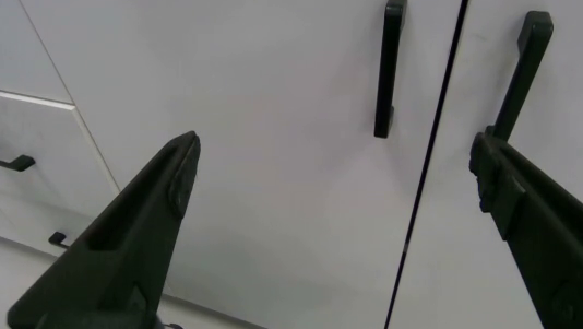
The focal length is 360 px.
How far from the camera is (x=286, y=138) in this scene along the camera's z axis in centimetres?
30.1

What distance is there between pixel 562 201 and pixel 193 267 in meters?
0.547

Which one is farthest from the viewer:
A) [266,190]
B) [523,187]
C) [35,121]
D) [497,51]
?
[35,121]

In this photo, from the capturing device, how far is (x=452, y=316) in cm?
38.6

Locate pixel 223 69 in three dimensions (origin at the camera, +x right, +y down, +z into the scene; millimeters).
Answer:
(-53, -75, 280)

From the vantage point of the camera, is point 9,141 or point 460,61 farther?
point 9,141

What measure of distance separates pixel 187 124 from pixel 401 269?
257mm

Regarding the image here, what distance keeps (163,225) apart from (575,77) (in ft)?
0.759

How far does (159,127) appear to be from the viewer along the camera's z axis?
0.362 metres

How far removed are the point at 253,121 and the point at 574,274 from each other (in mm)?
258

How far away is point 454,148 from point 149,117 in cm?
28.3

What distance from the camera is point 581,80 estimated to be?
19.4 centimetres

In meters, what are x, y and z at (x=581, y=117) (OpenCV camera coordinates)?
(0.179, -0.029, 0.206)

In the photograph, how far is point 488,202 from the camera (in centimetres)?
10.9

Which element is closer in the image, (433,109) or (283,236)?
(433,109)

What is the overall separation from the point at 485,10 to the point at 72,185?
1.878ft

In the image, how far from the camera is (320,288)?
45.0 cm

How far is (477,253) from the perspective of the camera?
306 mm

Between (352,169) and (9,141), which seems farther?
(9,141)

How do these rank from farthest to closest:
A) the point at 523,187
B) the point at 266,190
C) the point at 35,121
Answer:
the point at 35,121 → the point at 266,190 → the point at 523,187

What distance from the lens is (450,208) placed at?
0.283 metres

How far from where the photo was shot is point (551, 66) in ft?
0.636

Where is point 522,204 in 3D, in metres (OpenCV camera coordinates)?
(0.061, 0.011, 0.091)
